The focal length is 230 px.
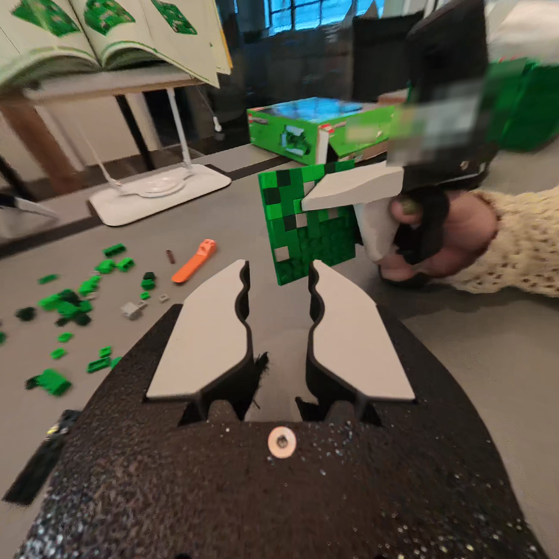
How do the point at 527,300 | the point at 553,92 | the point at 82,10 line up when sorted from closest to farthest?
the point at 527,300, the point at 82,10, the point at 553,92

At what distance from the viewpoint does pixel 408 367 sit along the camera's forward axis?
70mm

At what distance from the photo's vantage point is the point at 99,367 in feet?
0.622

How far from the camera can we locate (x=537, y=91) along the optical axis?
0.401 m

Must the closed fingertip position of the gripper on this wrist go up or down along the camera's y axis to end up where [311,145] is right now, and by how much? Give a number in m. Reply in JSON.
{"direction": "up", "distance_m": 0.245}

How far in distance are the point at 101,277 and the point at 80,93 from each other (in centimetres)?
24.1

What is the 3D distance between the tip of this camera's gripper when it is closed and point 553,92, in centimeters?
60.0

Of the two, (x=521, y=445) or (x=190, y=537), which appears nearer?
(x=190, y=537)

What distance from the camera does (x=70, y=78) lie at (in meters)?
0.284

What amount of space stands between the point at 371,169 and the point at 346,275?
5.27 inches

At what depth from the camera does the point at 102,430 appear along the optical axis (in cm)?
5.5

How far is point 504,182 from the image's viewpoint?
0.374 metres

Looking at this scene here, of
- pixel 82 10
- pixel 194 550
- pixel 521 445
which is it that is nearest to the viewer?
pixel 194 550

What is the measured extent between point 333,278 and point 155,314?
0.192 meters

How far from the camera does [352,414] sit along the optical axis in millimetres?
58

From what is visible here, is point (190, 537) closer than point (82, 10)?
Yes

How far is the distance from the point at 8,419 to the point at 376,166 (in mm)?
301

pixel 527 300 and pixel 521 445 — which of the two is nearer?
pixel 521 445

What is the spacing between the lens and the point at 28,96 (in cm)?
27.9

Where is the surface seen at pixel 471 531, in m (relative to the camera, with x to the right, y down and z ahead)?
(0.032, 0.042, 0.039)

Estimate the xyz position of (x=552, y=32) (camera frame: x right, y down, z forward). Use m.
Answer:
(0.415, -0.375, 0.357)

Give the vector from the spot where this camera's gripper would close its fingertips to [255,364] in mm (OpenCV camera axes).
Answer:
(-19, 76, 41)

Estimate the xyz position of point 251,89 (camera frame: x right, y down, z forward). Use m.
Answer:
(-0.415, -2.867, 3.540)

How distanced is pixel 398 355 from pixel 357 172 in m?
0.101

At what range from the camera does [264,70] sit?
3.497 meters

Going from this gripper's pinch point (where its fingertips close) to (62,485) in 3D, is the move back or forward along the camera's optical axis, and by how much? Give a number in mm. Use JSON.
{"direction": "back", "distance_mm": 98}

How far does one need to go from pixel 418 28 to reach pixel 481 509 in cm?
24.6
